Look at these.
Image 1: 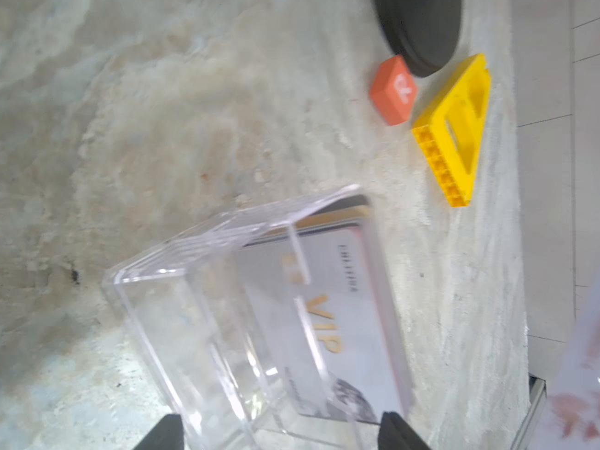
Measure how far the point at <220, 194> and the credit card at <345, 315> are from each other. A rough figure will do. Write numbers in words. eight centimetres
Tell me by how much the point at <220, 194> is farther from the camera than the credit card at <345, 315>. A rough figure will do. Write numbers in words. three centimetres
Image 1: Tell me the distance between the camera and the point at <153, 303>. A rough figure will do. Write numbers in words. thirteen centimetres
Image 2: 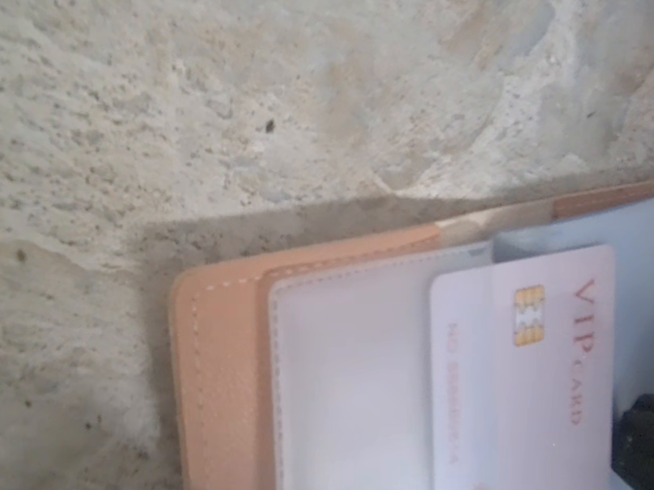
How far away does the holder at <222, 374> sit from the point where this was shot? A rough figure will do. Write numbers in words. nine centimetres
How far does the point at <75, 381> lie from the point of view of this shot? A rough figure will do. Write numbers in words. eight centimetres
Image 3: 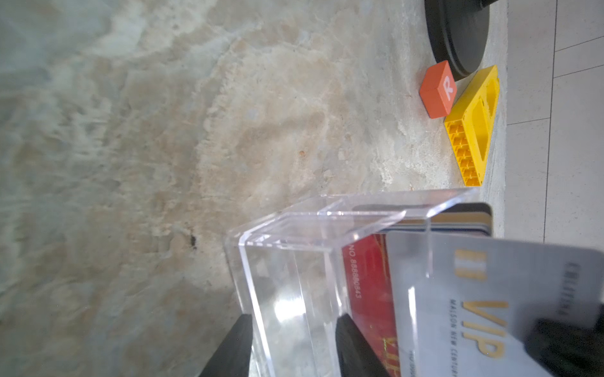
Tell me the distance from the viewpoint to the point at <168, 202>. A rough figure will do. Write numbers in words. eight centimetres
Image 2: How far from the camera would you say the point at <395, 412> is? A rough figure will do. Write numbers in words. eleven centimetres
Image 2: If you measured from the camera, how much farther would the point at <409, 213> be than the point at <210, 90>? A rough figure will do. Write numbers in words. three centimetres
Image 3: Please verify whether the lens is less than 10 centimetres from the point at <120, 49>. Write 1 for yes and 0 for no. 1
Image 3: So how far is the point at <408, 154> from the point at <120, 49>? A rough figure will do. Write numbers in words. nineteen centimetres
